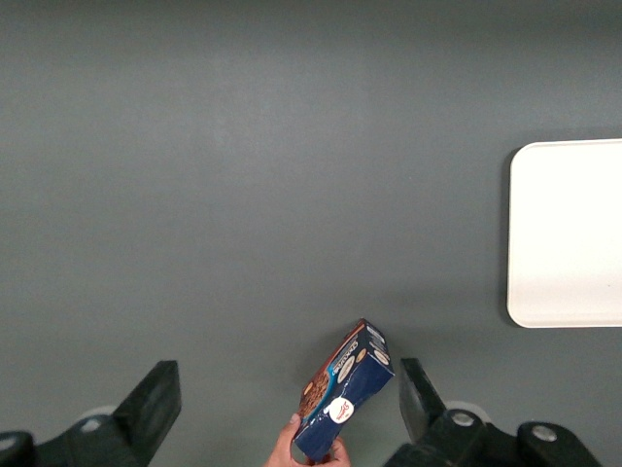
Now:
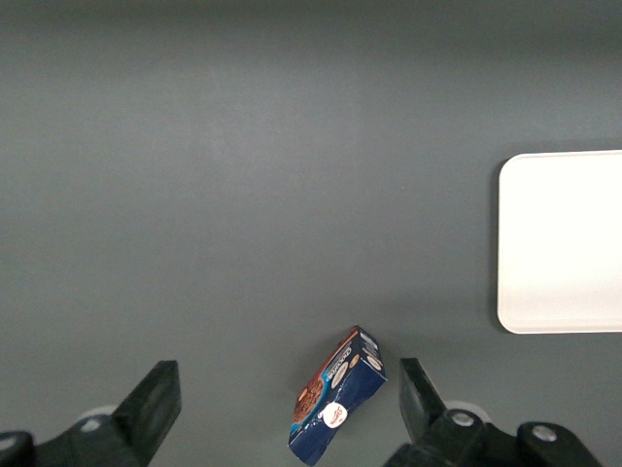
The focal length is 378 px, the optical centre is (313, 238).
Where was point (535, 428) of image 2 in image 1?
on the gripper
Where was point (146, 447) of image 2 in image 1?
on the gripper
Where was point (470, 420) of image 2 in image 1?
on the gripper
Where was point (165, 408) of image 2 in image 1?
on the gripper
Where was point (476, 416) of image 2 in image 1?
on the gripper
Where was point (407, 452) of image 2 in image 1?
on the gripper
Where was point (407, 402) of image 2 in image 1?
on the gripper
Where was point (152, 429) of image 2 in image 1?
on the gripper
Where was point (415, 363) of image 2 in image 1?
on the gripper
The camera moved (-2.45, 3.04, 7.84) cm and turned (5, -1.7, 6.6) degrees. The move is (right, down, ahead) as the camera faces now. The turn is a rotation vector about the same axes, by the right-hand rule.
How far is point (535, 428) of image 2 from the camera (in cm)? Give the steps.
Same point in image 1: it moves with the camera, so can't triangulate
Depth by eye ≈ 9.5 cm
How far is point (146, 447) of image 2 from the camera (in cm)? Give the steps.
Same point in image 1: it moves with the camera, so can't triangulate
Depth by eye ≈ 12.2 cm
